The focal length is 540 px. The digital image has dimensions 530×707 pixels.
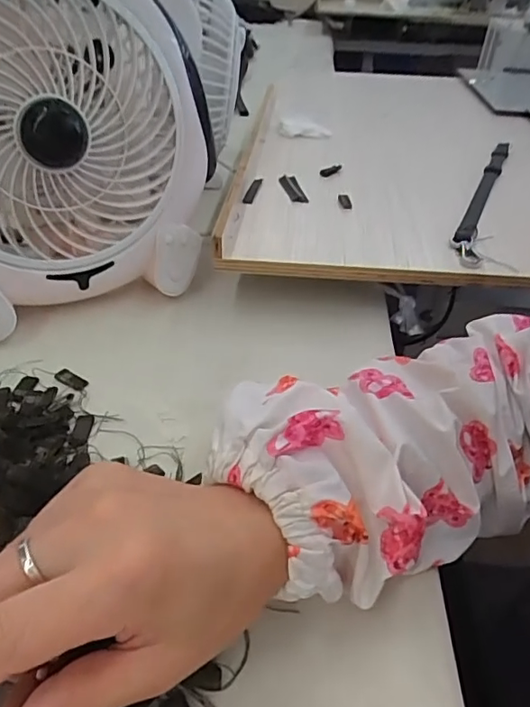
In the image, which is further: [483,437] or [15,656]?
[483,437]

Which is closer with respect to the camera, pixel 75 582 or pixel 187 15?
pixel 75 582

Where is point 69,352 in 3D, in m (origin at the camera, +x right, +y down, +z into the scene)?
(-0.141, -0.001, 0.386)

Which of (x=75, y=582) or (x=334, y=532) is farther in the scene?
(x=334, y=532)

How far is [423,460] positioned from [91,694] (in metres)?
0.152

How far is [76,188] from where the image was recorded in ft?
1.228

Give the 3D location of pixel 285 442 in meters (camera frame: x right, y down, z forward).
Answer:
(0.008, 0.036, 0.215)

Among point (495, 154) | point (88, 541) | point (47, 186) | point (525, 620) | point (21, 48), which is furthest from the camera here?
point (495, 154)

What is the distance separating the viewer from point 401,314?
0.468 m

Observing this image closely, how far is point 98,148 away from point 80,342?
0.451 ft

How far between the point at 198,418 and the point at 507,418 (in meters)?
0.181

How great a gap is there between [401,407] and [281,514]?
8.8 cm

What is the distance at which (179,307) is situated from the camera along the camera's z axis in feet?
1.483

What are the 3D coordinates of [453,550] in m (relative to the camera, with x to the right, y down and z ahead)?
(0.093, 0.097, 0.263)

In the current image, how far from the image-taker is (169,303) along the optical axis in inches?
17.70

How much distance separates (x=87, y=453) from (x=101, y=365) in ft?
0.278

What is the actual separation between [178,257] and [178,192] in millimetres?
51

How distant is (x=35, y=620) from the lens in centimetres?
14.4

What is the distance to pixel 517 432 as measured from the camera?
0.284 metres

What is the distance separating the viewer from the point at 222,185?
2.203 ft

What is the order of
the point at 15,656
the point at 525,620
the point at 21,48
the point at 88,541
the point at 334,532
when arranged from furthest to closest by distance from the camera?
the point at 525,620 > the point at 21,48 > the point at 334,532 > the point at 88,541 > the point at 15,656

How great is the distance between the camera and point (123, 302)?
439 millimetres

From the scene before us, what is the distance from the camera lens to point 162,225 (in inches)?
16.80
